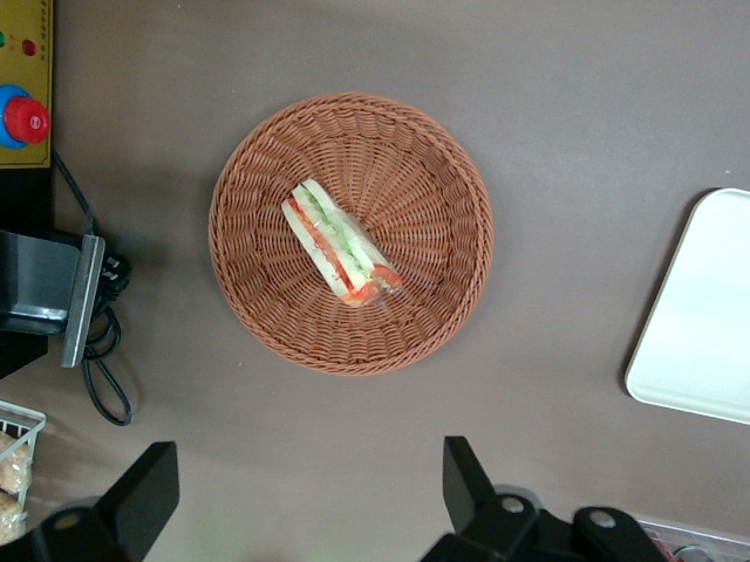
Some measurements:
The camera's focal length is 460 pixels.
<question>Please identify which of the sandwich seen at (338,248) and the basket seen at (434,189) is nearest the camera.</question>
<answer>the sandwich</answer>
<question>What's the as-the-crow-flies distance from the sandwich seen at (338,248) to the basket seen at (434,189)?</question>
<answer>14.0 cm</answer>
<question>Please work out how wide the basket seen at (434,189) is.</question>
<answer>29.2 cm</answer>
